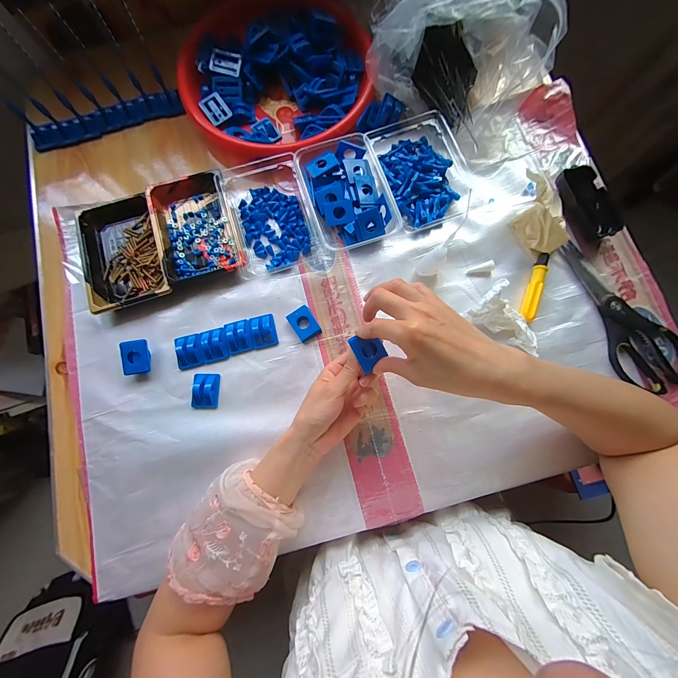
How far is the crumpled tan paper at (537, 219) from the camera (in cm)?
38.9
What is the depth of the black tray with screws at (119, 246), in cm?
40.5
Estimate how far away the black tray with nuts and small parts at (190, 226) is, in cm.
40.6
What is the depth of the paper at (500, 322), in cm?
36.7
